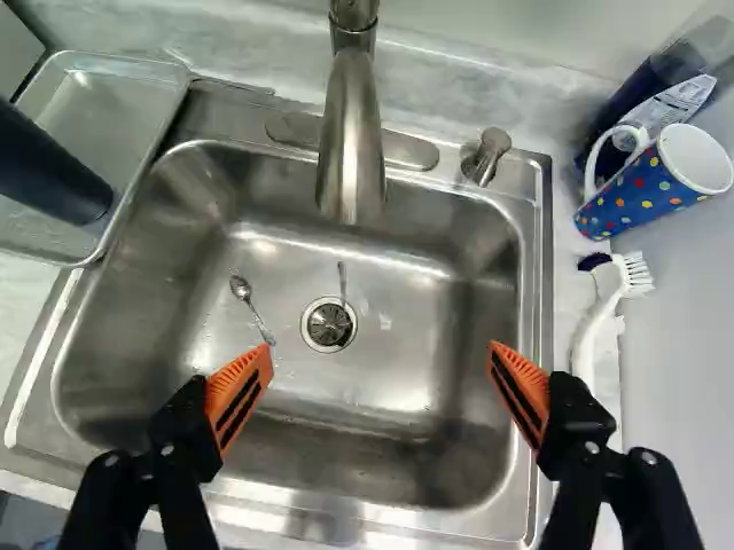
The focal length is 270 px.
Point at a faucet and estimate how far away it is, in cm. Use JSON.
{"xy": [350, 136], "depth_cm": 17.6}
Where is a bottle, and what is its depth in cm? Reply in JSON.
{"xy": [672, 104], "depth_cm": 28.0}
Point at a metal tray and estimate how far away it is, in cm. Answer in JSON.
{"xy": [110, 86], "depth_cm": 40.7}
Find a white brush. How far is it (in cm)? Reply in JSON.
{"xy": [601, 308], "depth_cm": 35.5}
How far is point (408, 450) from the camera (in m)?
0.453
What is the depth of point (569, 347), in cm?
35.1
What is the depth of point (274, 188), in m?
0.471
